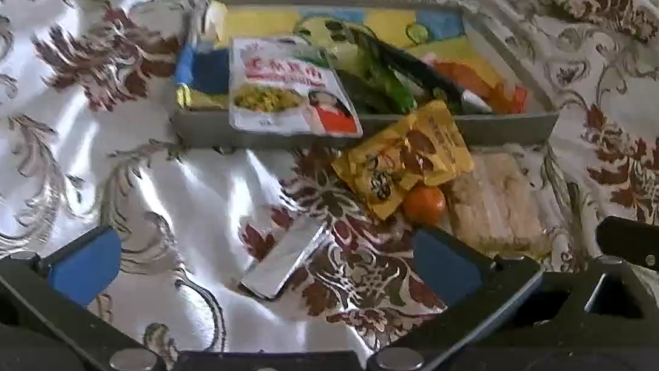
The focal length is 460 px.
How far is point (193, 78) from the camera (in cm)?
38.9
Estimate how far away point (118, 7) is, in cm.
49.4
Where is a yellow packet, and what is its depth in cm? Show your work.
Position in the image: (422, 149)
Edge pixels: (386, 129), (417, 185)
Span in pixels = √((417 - 386)² + (185 - 129)²) = 64 px
True span ≈ 4.9 cm
Distance = focal length × true span / span in pixels = 460 × 4.9 / 64 = 35.2 cm
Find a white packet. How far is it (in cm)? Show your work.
Position in the image: (284, 86)
Edge pixels: (230, 85), (343, 89)
Span in pixels = √((343 - 230)² + (89 - 85)²) = 113 px
True span ≈ 9.5 cm
Distance = focal length × true span / span in pixels = 460 × 9.5 / 113 = 38.7 cm
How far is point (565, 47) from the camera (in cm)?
49.3
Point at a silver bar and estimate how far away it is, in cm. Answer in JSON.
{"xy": [267, 278], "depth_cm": 26.4}
